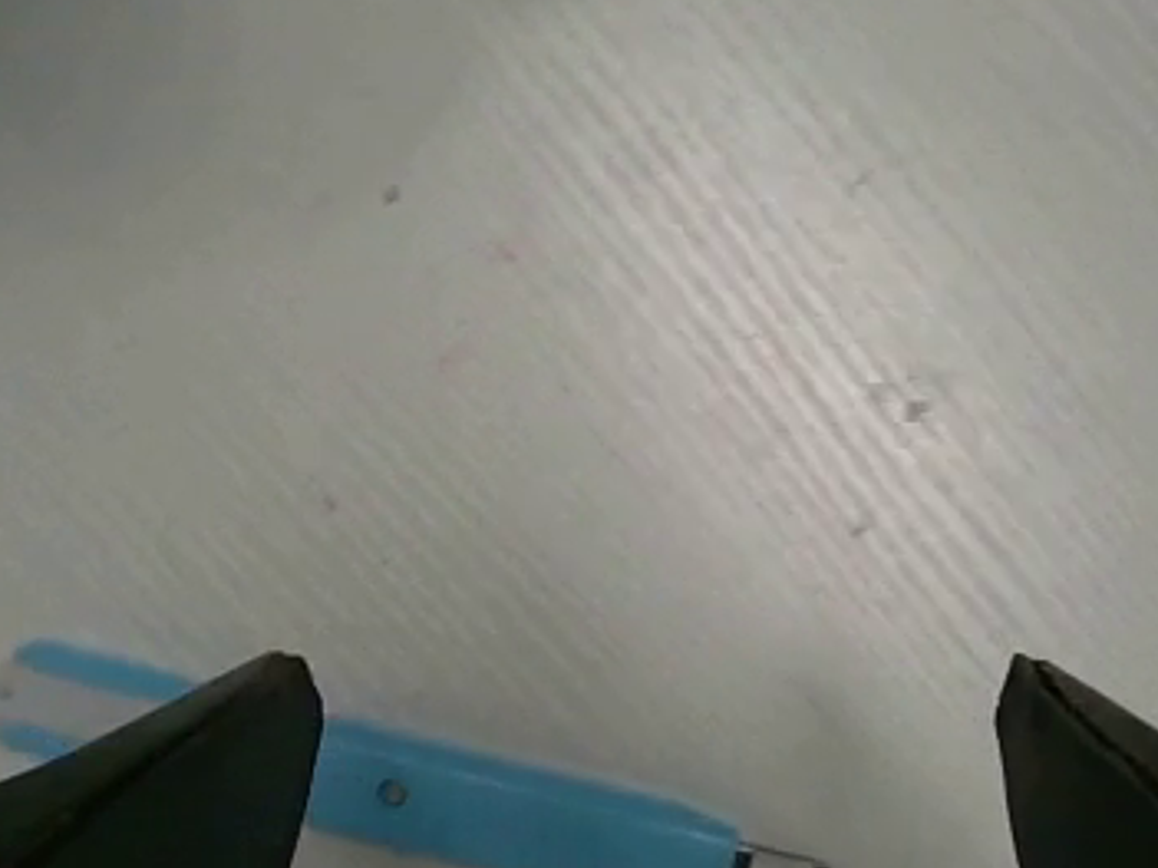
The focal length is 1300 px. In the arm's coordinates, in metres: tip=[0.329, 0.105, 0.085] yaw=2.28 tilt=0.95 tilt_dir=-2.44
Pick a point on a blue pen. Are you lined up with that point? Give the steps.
Blue pen: pixel (414, 793)
Spot straight below the gripper: (667, 671)
Gap right in the picture ≈ -0.041 m
Gap up in the picture ≈ -0.020 m
Picture right, in the arm's axes = (cos(yaw), sin(yaw)) = (cos(2.28), sin(2.28)) = (-0.651, 0.759)
Picture up, in the arm's axes = (-sin(yaw), cos(yaw)) = (-0.759, -0.651)
Move = gap right * picture right + gap up * picture up = -0.041 * (-0.651, 0.759) + (-0.020) * (-0.759, -0.651) = (0.042, -0.018) m
New position = tip + move = (0.329, 0.105) + (0.042, -0.018) = (0.371, 0.087) m
Length of the move = sqrt(0.042^2 + (-0.018)^2) = 0.046 m
Lined up (within 0.02 m)? 0.046 >= 0.02, so no
